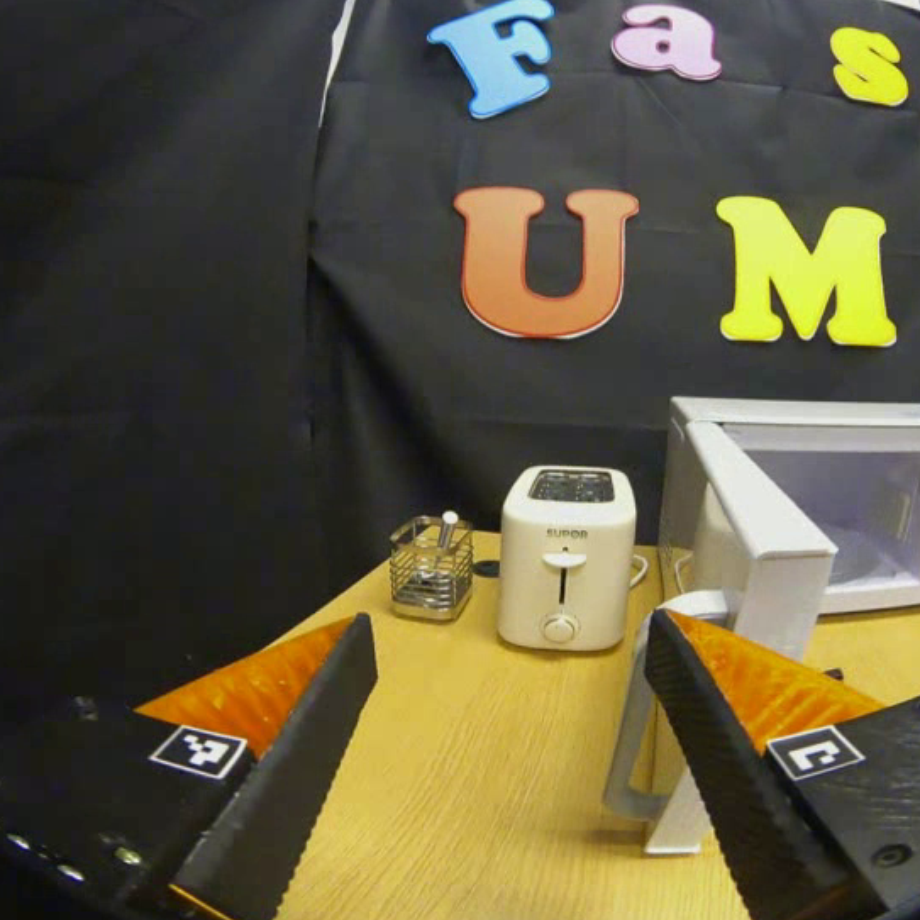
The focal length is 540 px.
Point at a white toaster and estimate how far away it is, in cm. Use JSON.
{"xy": [573, 504], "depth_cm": 45.0}
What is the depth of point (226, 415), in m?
0.695
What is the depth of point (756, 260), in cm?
84.3
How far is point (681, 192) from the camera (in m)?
0.851
